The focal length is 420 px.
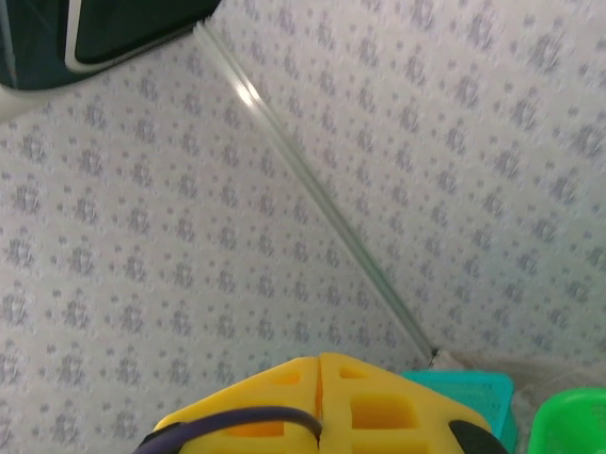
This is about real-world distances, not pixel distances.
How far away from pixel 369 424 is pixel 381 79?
0.681 meters

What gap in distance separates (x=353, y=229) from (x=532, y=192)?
1.413ft

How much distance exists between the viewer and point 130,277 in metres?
0.740

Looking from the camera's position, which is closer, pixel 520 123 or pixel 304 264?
pixel 520 123

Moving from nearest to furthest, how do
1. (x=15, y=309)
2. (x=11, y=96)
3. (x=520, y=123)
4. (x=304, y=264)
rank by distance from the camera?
(x=520, y=123) → (x=15, y=309) → (x=304, y=264) → (x=11, y=96)

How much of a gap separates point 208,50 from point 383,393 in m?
0.920

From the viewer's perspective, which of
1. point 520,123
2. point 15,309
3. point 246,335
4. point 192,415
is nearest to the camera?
point 192,415

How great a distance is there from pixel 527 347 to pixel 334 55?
69.7 cm

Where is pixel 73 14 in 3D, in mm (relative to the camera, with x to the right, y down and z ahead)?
(-1395, -1293, 2514)

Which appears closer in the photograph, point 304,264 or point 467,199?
point 467,199

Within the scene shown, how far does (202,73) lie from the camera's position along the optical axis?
0.866 m

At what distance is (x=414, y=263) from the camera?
0.921 m

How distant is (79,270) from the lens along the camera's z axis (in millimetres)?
700

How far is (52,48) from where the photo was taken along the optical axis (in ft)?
9.881

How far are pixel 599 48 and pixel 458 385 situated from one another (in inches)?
23.51

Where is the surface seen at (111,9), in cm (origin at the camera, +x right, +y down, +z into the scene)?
(-145.9, -166.4, 314.9)

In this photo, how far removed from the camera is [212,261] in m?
0.823

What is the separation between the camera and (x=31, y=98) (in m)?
3.164

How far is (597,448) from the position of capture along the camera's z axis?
610 millimetres

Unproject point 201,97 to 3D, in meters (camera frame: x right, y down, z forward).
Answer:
(-0.210, -0.268, 0.857)

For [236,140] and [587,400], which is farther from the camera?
[236,140]

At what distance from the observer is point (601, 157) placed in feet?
1.748

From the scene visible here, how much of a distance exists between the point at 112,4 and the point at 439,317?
11.095 ft
